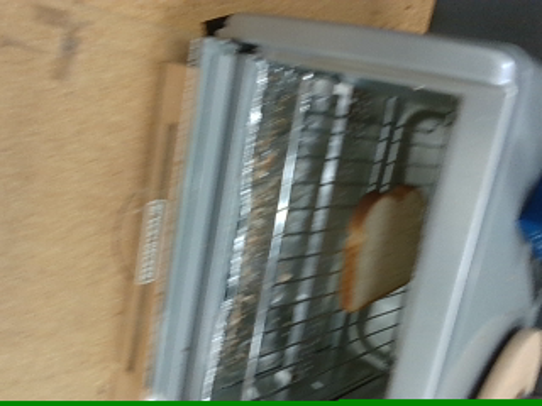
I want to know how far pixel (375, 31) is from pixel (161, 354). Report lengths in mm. I get 269 mm.
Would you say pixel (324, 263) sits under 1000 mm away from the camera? yep
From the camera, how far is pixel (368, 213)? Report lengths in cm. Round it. Roughly 39 cm.
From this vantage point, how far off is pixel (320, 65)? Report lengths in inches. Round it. I'd say 12 in.
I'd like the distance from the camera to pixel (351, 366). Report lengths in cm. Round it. The depth is 53 cm.
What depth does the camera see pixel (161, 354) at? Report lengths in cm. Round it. 39 cm.
